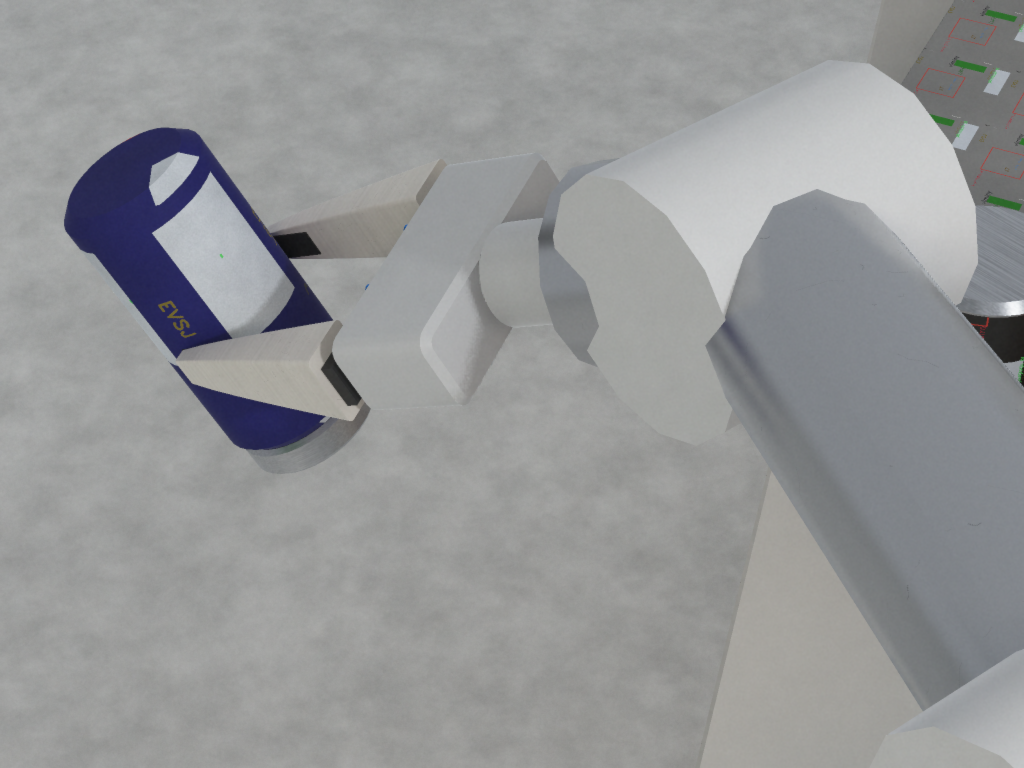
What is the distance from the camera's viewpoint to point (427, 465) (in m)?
2.37

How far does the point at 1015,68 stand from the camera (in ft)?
3.95

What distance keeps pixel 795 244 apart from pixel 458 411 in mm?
1691

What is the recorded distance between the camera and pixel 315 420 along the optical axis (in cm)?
98.1

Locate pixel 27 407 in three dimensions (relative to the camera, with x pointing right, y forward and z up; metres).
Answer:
(-0.508, 2.445, -0.025)

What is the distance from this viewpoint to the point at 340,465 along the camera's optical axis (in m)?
2.37

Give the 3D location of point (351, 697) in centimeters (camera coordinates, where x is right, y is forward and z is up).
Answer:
(-14.8, 214.6, -28.8)

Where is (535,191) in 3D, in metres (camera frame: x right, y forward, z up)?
(0.009, 0.901, 0.074)

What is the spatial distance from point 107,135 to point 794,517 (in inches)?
74.17

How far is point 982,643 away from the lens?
594mm

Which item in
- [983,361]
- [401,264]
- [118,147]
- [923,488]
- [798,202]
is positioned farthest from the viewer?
[118,147]

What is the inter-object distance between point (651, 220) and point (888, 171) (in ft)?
0.28

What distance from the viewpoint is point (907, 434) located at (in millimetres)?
656

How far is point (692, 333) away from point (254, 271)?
0.25 m

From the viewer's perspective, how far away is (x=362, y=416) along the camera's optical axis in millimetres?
999

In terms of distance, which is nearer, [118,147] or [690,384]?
[690,384]

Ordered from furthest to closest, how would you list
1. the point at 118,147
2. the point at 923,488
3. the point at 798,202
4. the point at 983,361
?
the point at 118,147, the point at 798,202, the point at 983,361, the point at 923,488

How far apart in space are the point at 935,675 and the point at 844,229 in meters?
0.18

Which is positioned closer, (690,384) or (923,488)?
(923,488)

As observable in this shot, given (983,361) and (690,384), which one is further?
(690,384)

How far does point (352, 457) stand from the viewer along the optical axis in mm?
2378

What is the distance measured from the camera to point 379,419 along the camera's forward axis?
2.42 m

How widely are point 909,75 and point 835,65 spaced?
0.40 m
